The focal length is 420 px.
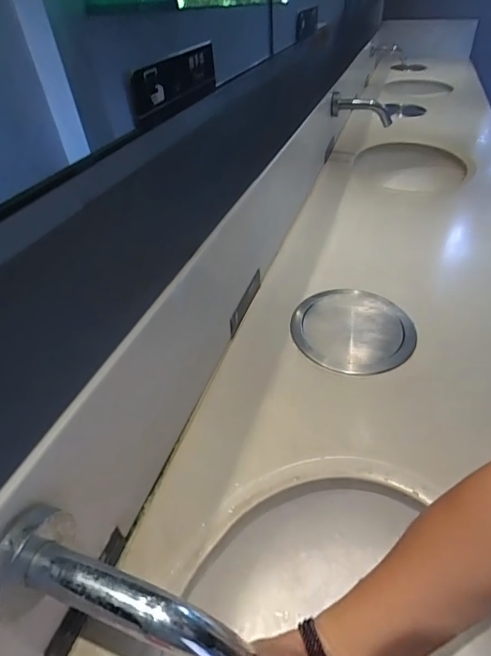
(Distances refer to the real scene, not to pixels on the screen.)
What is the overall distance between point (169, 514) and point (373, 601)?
0.237m

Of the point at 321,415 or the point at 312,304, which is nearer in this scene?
the point at 321,415

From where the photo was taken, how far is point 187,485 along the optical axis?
50.8 cm

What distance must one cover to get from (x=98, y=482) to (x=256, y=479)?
0.580ft

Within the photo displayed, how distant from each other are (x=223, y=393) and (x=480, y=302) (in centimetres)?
51.6

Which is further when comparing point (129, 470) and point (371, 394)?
point (371, 394)

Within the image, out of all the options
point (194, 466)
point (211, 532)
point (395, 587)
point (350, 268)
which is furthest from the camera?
point (350, 268)

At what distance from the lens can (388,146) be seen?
127.7 cm

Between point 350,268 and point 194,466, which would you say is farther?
point 350,268

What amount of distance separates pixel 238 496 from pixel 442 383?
32.2cm

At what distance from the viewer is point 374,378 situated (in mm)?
606

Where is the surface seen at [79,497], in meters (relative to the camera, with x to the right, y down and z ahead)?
(-0.162, 0.164, 0.431)

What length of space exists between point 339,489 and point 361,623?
20.2 centimetres

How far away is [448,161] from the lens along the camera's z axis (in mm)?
1294

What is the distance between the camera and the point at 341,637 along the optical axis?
337mm

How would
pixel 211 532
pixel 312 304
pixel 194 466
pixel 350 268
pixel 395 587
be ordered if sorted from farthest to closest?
1. pixel 350 268
2. pixel 312 304
3. pixel 194 466
4. pixel 211 532
5. pixel 395 587

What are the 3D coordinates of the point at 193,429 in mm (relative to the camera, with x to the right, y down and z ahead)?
(-66, 132, 561)

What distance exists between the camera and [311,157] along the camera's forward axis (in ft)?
3.927

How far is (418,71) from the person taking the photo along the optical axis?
193.0 centimetres

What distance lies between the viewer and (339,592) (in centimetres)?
54.6

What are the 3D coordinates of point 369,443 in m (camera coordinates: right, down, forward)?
(0.159, 0.146, 0.537)

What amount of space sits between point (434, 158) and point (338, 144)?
35.7cm

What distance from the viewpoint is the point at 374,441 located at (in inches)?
21.19
